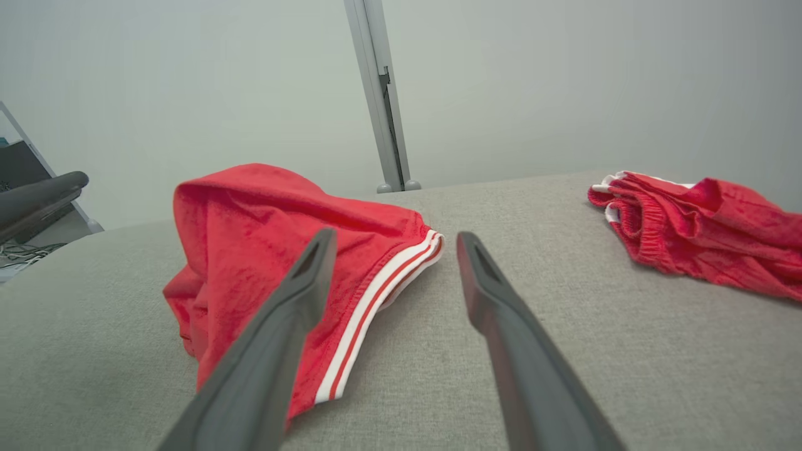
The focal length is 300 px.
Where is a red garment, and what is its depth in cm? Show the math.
Position in the image: (702, 226)
Edges: (688, 276), (710, 178)
Apparent span = sqrt((710 - 688)^2 + (276 - 178)^2) = 100 px
Physical span ≈ 7.6 cm
Distance = focal length * physical span / apparent span = 300 * 7.6 / 100 = 22.8 cm
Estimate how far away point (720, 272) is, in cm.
21.9
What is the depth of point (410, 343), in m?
0.222
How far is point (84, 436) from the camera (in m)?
0.206
